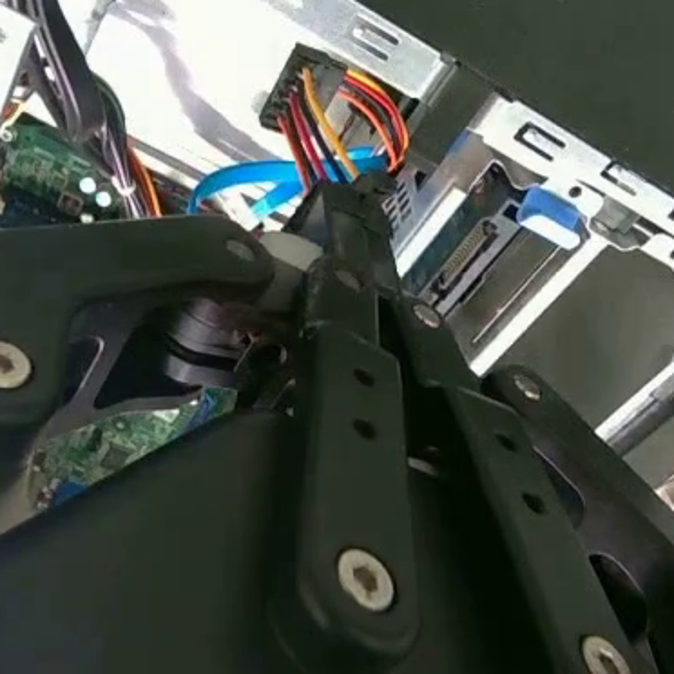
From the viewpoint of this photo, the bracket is 18.3 cm away.
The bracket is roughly 1.2 cm across.
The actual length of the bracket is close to 2.0 cm.
